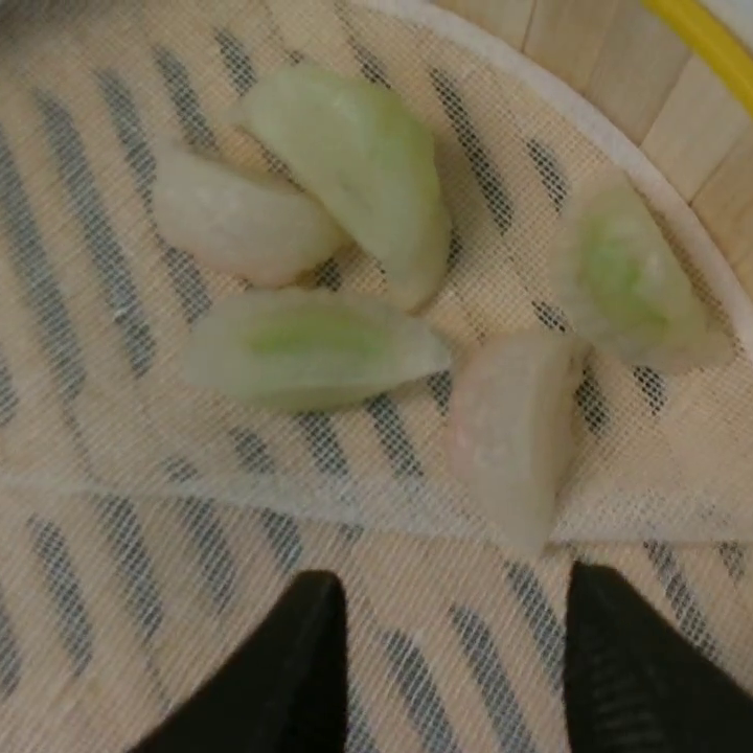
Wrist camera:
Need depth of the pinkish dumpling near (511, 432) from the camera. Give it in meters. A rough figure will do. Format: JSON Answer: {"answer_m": 0.20}
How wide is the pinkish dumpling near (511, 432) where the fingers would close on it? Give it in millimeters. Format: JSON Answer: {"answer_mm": 28}
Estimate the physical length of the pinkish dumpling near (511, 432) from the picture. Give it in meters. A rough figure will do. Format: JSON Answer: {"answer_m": 0.05}
